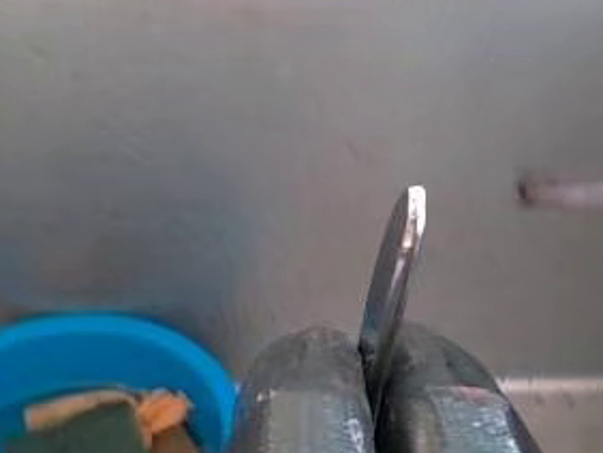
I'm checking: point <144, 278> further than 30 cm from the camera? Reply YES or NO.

YES

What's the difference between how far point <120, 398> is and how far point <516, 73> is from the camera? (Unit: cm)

6.0

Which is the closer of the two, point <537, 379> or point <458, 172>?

point <458, 172>

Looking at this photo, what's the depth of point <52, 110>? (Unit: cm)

35.5

